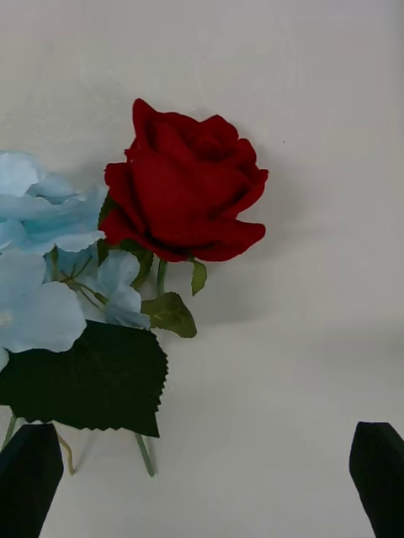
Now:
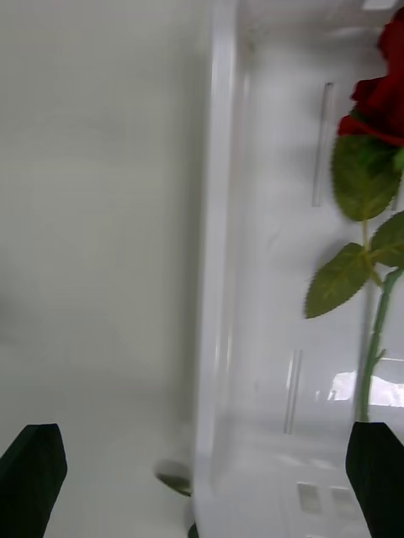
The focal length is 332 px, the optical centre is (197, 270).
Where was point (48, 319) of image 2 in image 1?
[270, 284]
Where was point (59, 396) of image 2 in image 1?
[302, 370]
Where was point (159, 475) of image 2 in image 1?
out of view
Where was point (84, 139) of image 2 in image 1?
[266, 29]
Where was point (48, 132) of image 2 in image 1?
[214, 44]
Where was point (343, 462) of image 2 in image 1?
out of view
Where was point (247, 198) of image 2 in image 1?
out of view
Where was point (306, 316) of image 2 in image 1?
out of view
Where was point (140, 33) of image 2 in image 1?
out of view
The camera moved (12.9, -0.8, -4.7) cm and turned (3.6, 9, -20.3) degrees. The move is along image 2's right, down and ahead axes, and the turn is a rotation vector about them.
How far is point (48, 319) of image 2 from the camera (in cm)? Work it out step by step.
Same point in image 1: (270, 284)
Lens distortion: small
With the camera's turn undone = (270, 284) rotated by (-3.6, -9, 20.3) degrees = (205, 319)
Shift in x = 205 − 48 = 157 px
Pixels from centre = 205 − 197 = 8 px
Depth = (focal length × move right − pixels from centre × move ahead) ÷ shift = (332 × 12.9 − 8 × (-4.7)) ÷ 157 = (4282.8 − (-37.6)) ÷ 157 = 4320.4 ÷ 157 = 27.5 cm
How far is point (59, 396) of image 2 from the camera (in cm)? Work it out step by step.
Same point in image 1: (302, 370)
Lens distortion: small
With the camera's turn undone = (302, 370) rotated by (-3.6, -9, 20.3) degrees = (206, 411)
Shift in x = 206 − 59 = 147 px
Pixels from centre = 206 − 197 = 9 px
Depth = (focal length × move right − pixels from centre × move ahead) ÷ shift = (332 × 12.9 − 9 × (-4.7)) ÷ 147 = (4282.8 − (-42.3)) ÷ 147 = 4325.1 ÷ 147 = 29.4 cm
